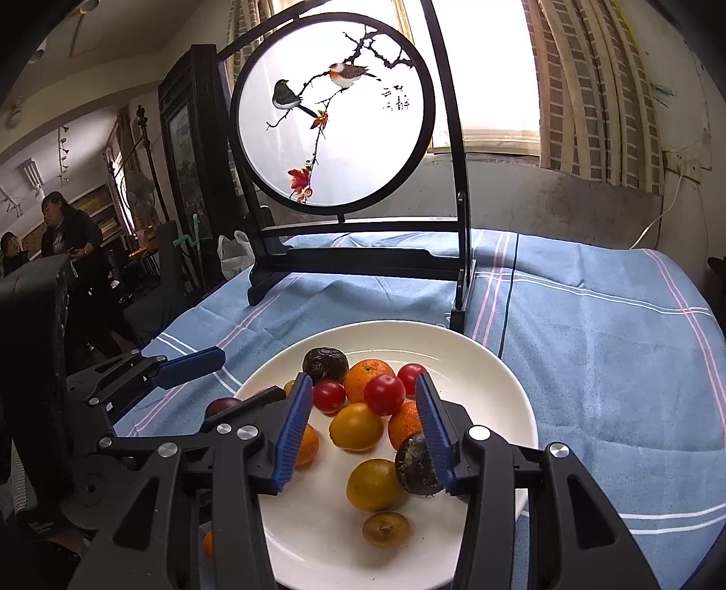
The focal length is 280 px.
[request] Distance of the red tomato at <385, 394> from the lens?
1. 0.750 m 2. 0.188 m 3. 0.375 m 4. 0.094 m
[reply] 2.
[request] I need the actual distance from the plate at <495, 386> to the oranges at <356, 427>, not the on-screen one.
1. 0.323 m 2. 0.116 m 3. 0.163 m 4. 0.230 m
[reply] 2.
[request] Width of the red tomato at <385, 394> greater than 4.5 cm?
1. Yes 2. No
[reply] 2.
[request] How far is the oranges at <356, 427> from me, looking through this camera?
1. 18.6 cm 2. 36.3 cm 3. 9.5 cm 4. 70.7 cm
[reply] 1.
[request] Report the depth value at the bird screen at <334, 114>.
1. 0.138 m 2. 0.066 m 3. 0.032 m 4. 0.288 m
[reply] 4.
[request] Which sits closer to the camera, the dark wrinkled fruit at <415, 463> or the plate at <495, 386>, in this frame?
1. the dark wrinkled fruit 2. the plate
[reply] 1.
